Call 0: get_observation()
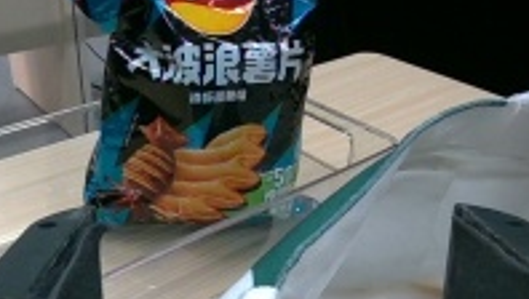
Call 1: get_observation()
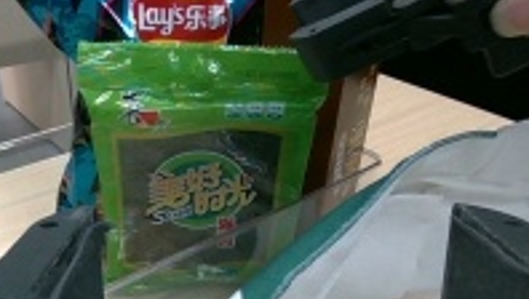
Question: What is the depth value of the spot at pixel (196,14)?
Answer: About 312 millimeters.

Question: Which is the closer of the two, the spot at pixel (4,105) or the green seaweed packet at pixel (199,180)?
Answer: The green seaweed packet at pixel (199,180).

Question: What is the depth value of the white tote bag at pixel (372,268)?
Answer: About 279 millimeters.

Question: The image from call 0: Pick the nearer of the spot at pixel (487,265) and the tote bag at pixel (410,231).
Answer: The spot at pixel (487,265).

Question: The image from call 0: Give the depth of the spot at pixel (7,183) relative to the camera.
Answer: About 421 millimeters.

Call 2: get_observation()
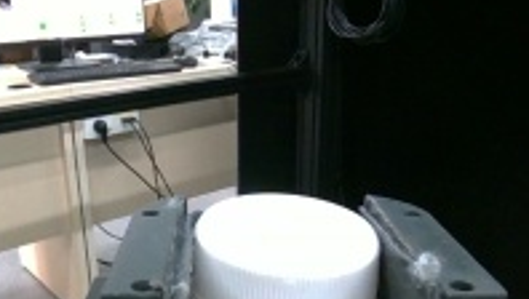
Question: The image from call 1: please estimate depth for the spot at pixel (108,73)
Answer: About 262 millimeters.

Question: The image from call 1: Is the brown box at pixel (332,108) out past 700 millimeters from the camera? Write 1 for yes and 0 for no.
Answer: 0

